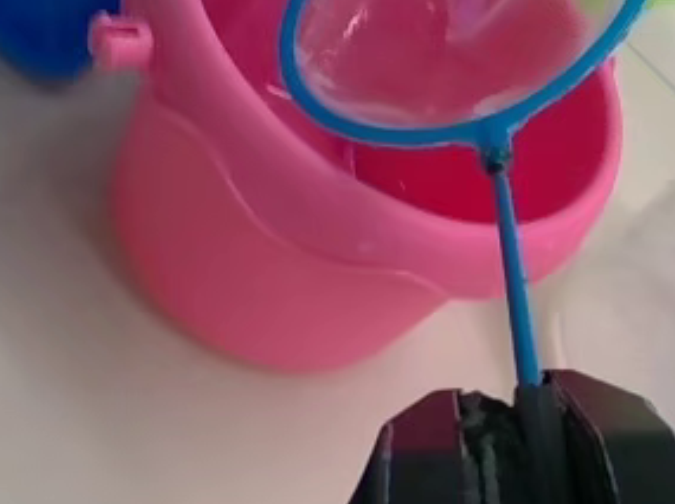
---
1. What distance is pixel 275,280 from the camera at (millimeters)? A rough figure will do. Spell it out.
two hundred eleven millimetres
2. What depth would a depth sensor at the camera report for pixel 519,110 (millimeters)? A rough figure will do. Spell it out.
one hundred eighty-two millimetres
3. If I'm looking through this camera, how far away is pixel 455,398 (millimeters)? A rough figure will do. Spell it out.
seventy-nine millimetres
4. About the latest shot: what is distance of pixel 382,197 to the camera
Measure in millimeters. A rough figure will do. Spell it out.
one hundred eighty-eight millimetres
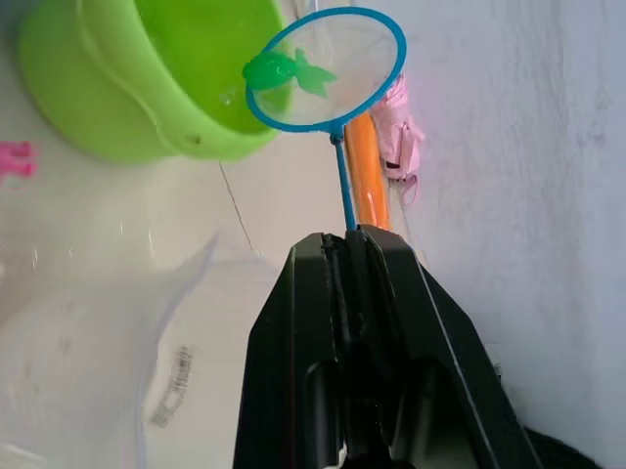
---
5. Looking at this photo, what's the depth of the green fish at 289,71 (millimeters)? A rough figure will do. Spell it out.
one hundred seventy-five millimetres
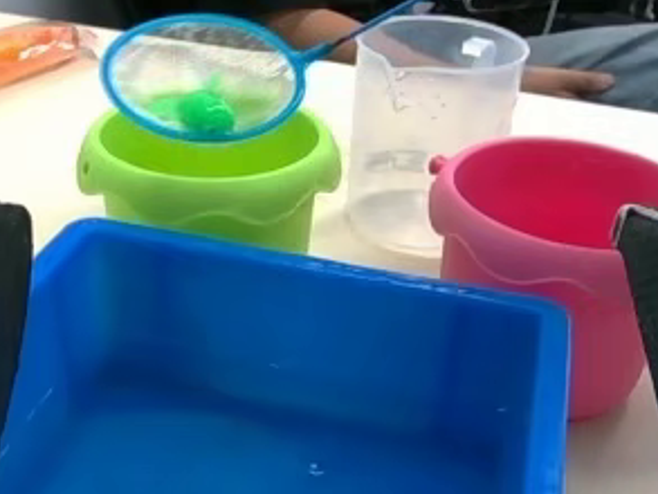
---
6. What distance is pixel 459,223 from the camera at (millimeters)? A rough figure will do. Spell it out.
three hundred forty-seven millimetres
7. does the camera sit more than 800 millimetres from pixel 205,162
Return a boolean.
false
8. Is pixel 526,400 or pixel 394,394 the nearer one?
pixel 526,400
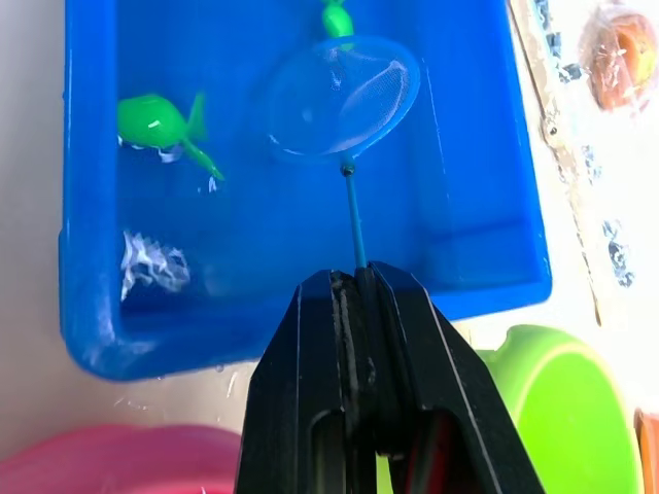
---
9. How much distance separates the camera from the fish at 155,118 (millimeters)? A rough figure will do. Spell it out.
one hundred forty-five millimetres
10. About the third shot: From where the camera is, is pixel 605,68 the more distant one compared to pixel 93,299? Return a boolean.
true
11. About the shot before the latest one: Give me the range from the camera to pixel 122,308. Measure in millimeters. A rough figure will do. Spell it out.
three hundred fifty-eight millimetres
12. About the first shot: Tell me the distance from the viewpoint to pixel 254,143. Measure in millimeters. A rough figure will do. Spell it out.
one hundred ninety millimetres
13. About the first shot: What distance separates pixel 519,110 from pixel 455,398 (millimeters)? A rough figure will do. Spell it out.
one hundred fourteen millimetres
